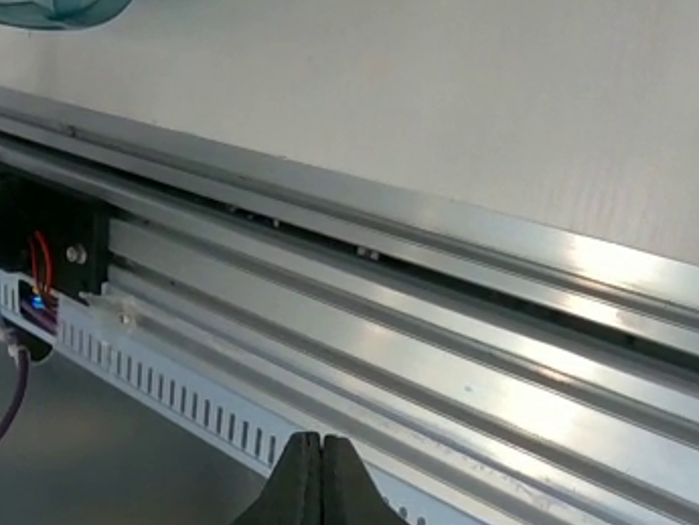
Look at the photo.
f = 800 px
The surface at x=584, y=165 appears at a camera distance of 30.0 cm.
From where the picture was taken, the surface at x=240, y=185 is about 43.8 cm away.
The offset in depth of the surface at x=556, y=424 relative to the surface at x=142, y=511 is -20.3 cm.
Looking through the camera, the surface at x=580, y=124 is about 30.0 cm away.
